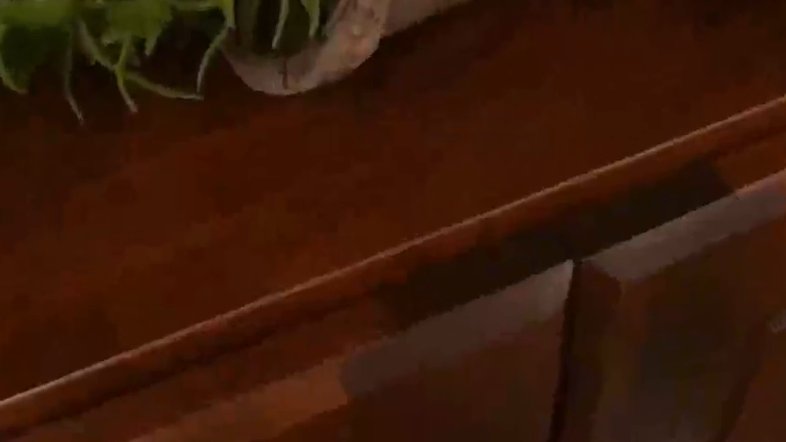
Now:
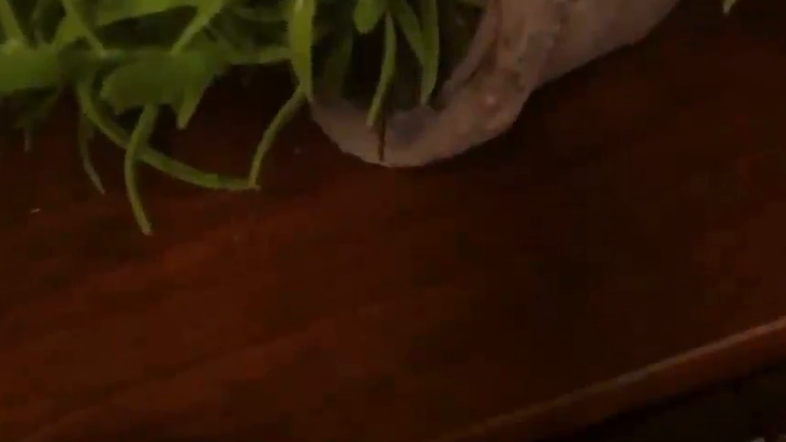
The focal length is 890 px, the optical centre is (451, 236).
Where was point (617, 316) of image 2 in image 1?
[462, 184]
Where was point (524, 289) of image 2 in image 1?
[395, 172]
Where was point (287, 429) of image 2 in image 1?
[231, 274]
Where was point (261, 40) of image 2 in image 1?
out of view
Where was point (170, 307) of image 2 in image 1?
[136, 205]
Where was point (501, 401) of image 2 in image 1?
[382, 243]
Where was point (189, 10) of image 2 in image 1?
out of view
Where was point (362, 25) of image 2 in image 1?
out of view
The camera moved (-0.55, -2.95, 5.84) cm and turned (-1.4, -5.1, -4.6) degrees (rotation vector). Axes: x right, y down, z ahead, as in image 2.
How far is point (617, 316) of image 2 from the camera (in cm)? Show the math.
Match in image 1: (462, 184)
Lens distortion: small
With the camera's turn undone = (462, 184) rotated by (1.4, 5.1, 4.6) degrees = (547, 166)
Parallax in y = 166 - 316 = -150 px
Pixels from centre = 166 - 236 = -70 px
Depth = (focal length * move down - pixels from centre * move ahead) / parallax = (890 * (-2.95) - (-70) * 5.84) / (-150) = (-2625.5 - (-408.8)) / (-150) = -2216.7 / (-150) = 14.8 cm
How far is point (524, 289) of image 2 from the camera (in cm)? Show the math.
Match in image 1: (395, 172)
Lens distortion: small
With the camera's turn undone = (395, 172) rotated by (1.4, 5.1, 4.6) degrees = (480, 149)
Parallax in y = 149 - 289 = -140 px
Pixels from centre = 149 - 236 = -87 px
Depth = (focal length * move down - pixels from centre * move ahead) / parallax = (890 * (-2.95) - (-87) * 5.84) / (-140) = (-2625.5 - (-508.08)) / (-140) = -2117.42 / (-140) = 15.1 cm
